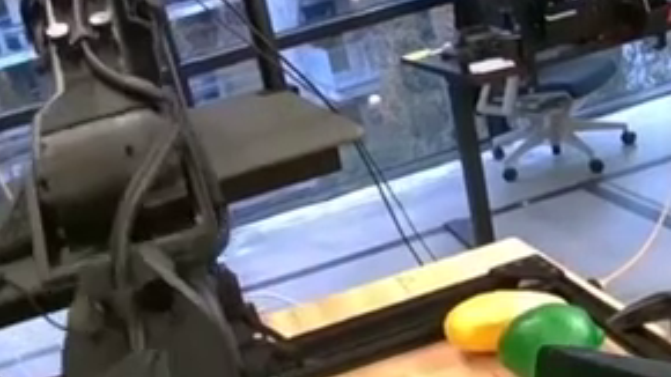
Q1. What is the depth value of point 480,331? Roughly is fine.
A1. I'd estimate 69 cm.

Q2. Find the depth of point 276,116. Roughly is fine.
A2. Around 131 cm.

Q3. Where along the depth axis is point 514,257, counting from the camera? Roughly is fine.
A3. 90 cm.

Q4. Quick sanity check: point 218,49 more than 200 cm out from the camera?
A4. Yes

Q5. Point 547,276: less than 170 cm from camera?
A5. Yes

